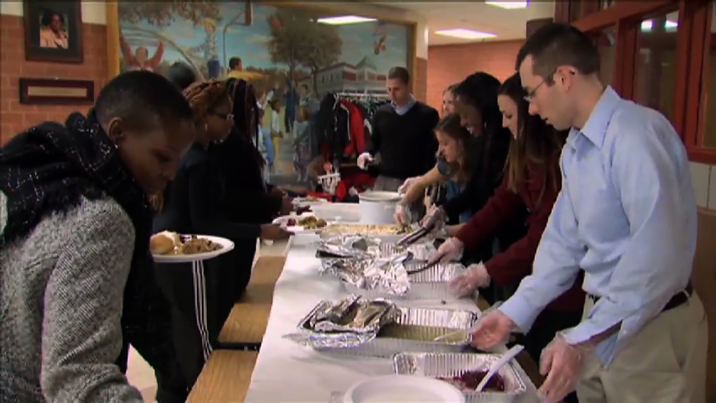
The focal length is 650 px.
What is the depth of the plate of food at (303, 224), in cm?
263.7
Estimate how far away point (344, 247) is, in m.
2.192
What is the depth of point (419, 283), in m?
1.796
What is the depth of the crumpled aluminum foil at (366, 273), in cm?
183.9
